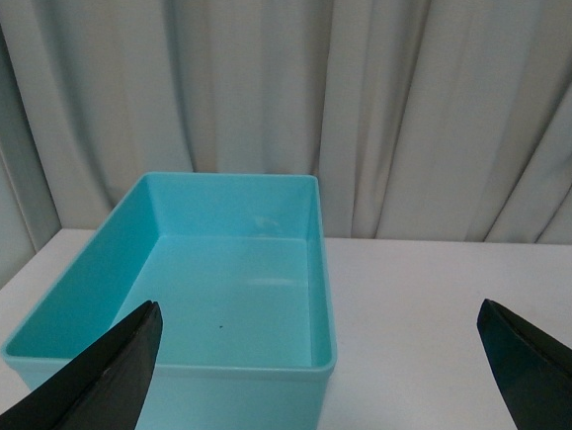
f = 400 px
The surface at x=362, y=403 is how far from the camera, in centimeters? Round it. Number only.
36
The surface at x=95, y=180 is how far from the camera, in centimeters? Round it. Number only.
56
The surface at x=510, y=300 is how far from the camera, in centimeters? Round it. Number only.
49
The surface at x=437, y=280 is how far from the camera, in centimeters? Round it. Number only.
52
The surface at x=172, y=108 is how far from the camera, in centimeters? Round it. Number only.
49
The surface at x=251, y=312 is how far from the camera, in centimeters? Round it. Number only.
45
